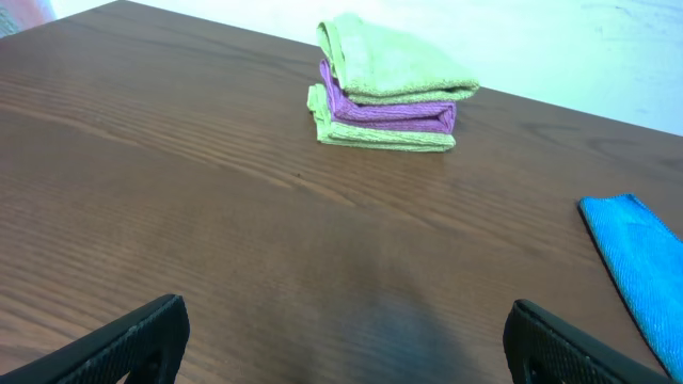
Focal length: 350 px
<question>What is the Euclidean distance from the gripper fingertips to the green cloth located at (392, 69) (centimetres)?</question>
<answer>roughly 30.5 centimetres</answer>
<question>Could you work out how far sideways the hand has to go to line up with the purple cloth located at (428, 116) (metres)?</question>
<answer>Estimate: 0.091 metres to the right.</answer>
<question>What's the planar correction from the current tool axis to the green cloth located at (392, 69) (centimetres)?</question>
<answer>You'd move 4.9 centimetres to the right and 2.9 centimetres up.</answer>
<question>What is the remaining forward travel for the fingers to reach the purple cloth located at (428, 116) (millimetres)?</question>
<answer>Approx. 302 millimetres.</answer>
